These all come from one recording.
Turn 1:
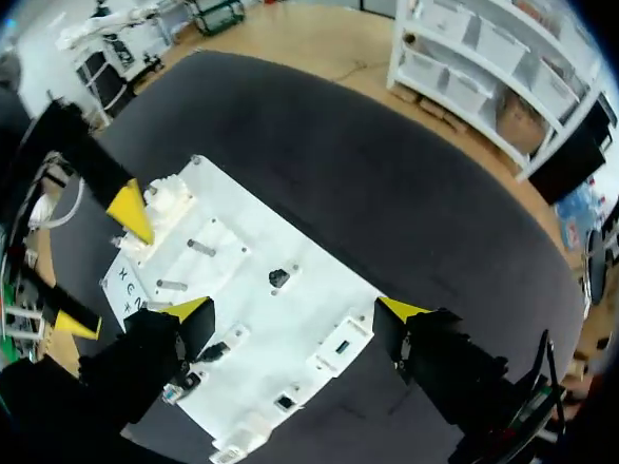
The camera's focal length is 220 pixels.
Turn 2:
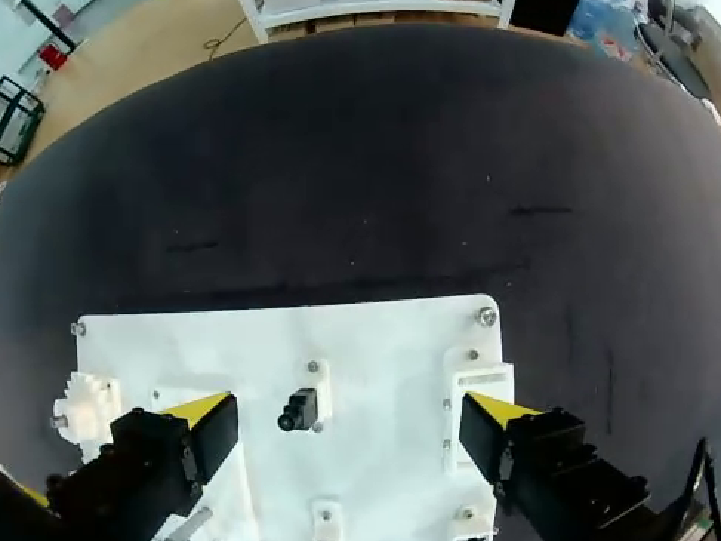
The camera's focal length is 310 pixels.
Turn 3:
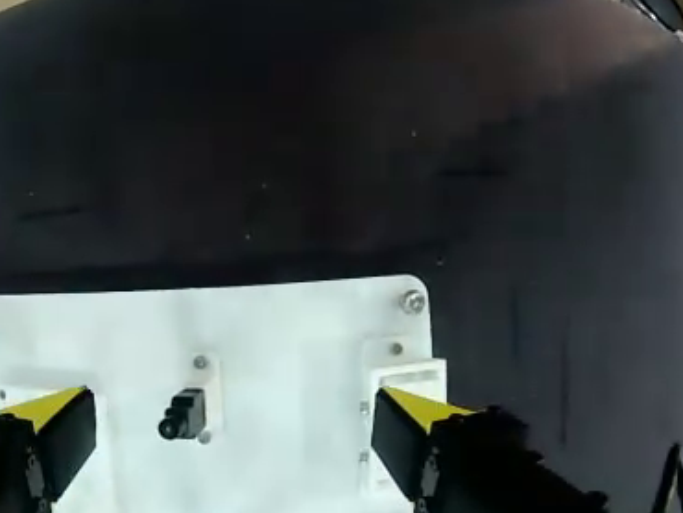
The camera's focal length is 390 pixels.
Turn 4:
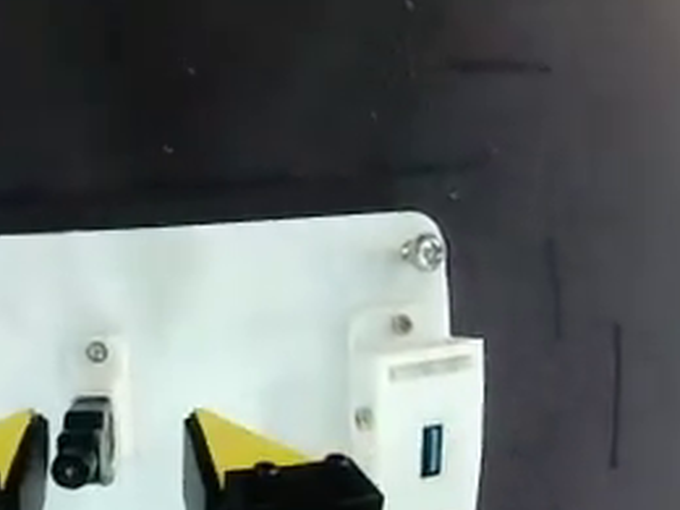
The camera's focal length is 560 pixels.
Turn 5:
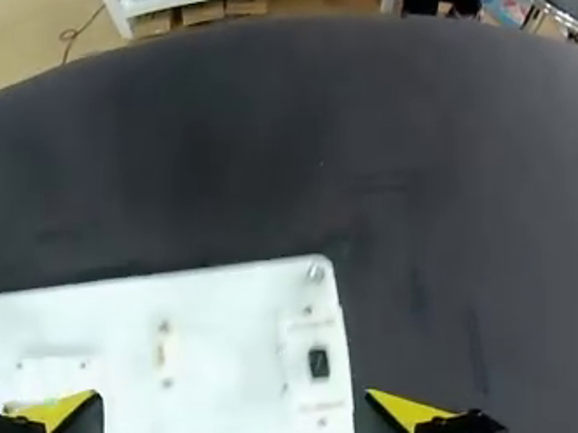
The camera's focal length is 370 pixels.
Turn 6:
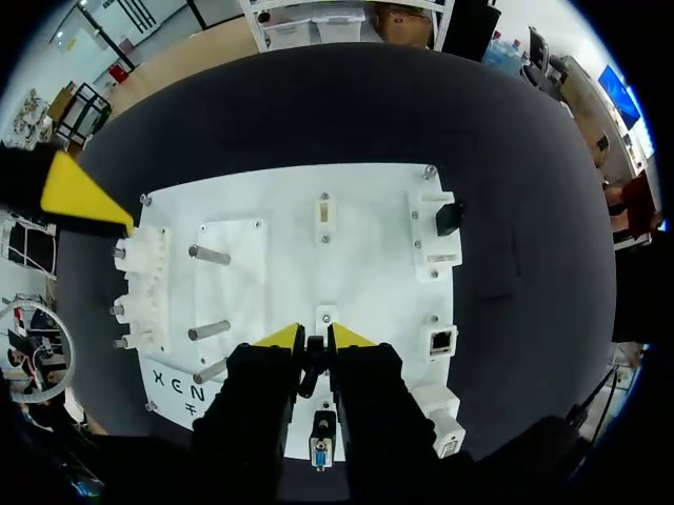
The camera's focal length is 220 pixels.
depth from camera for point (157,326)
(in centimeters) About 15.2 centimetres from the camera.
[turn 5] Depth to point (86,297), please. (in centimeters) 19.2 centimetres from the camera.
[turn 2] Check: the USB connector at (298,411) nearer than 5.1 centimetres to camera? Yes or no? No
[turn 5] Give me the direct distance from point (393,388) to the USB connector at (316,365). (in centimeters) 5.5 centimetres or so.
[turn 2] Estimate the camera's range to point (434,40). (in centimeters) Maybe 19.3 centimetres.
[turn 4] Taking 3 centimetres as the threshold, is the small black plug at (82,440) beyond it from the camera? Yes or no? Yes
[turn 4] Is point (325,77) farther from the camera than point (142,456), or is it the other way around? Looks like point (325,77).
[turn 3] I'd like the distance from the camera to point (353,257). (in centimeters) Roughly 16.6 centimetres.
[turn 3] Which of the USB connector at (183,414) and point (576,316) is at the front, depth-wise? the USB connector at (183,414)
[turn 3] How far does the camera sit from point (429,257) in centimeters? Roughly 17.0 centimetres from the viewpoint.
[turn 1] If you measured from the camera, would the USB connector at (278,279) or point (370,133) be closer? the USB connector at (278,279)
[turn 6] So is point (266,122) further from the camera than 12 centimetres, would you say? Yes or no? Yes
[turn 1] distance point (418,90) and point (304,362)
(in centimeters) Around 141.9 centimetres.
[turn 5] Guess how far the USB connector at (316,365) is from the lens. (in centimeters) Around 15.8 centimetres.
